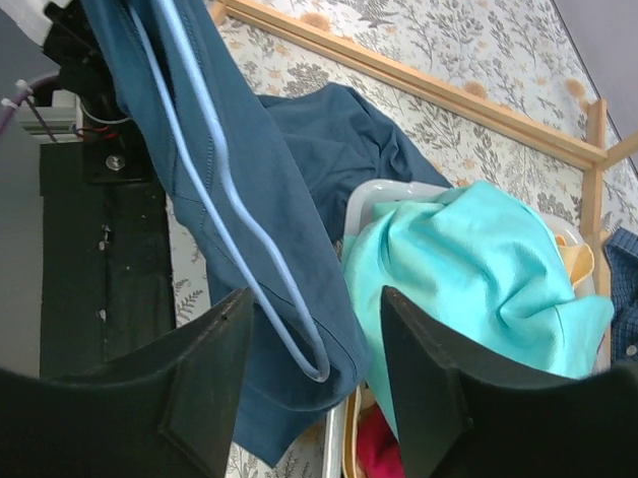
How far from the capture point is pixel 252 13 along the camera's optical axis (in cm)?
55.2

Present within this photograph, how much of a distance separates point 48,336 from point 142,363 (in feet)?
1.254

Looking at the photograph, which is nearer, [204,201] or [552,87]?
[204,201]

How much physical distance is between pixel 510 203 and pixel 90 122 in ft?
1.453

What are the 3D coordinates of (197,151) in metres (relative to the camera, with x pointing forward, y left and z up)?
(0.201, 0.061, 0.044)

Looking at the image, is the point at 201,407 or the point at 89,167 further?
the point at 89,167

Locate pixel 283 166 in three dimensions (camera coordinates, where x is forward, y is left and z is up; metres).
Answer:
(0.258, 0.023, 0.046)

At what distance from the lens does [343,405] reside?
30.7 cm

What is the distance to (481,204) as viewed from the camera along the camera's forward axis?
0.309 meters

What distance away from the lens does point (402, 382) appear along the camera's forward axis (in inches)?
4.07

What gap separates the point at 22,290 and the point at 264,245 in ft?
1.010

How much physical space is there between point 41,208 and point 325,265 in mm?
344

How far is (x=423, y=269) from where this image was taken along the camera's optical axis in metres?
0.301

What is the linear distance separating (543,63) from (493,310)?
1.918 feet

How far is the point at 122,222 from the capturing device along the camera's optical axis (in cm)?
43.2

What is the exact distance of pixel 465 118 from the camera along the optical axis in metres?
0.591

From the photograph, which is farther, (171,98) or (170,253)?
(170,253)

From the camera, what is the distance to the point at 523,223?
29.8cm

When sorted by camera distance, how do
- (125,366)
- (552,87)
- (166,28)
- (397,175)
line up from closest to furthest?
(125,366) < (166,28) < (397,175) < (552,87)

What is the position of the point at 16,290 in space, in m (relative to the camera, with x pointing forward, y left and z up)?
(0.386, 0.296, -0.051)

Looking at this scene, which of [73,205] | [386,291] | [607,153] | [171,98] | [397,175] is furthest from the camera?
[607,153]

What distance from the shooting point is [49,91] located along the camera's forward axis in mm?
468

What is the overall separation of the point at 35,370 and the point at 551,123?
751 mm
